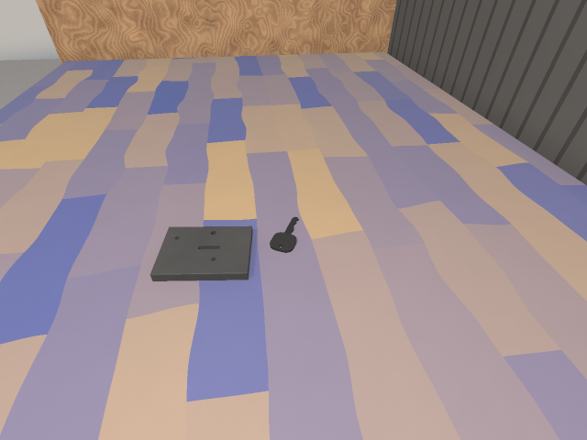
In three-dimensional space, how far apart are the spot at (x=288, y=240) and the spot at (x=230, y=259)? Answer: 6.6 cm
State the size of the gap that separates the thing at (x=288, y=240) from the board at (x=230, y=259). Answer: 1.9 cm
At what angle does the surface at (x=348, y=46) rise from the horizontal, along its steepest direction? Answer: 90 deg
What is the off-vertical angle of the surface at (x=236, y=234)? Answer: 90 deg
